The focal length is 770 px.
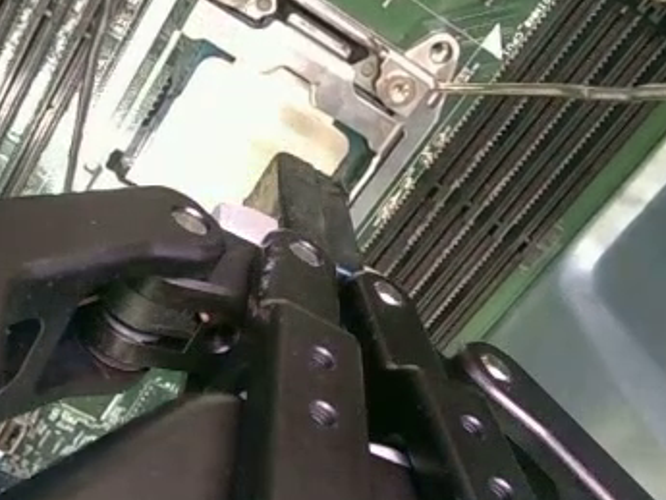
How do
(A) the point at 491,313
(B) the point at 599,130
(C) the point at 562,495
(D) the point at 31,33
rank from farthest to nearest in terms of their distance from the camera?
1. (A) the point at 491,313
2. (B) the point at 599,130
3. (D) the point at 31,33
4. (C) the point at 562,495

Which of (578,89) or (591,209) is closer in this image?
(578,89)

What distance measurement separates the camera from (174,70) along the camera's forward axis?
186 mm

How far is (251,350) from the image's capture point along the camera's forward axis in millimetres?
95

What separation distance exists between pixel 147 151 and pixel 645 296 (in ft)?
0.422

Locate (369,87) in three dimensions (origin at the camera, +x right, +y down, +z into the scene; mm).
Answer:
(9, -41, 194)

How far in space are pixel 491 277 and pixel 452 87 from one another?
5.8 cm

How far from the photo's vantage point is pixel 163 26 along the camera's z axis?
182 mm

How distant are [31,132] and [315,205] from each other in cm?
8.5

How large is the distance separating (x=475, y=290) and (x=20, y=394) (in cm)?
15.5

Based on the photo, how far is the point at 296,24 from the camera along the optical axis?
0.602ft

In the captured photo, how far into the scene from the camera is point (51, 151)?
193mm

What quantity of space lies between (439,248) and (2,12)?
5.08 inches

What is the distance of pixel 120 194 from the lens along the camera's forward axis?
0.108 metres

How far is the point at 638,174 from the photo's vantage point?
216 millimetres

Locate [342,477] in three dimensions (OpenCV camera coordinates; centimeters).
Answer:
(0.1, 2.2, 7.5)

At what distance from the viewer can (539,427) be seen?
11.4 cm

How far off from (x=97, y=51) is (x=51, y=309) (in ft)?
0.363

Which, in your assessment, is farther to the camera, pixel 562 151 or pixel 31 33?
pixel 562 151

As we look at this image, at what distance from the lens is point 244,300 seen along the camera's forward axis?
0.113m

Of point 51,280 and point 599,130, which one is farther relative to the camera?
point 599,130

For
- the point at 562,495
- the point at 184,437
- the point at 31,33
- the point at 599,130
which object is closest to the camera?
the point at 184,437

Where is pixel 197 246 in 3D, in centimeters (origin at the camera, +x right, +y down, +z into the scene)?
(-2.0, -0.1, 11.0)
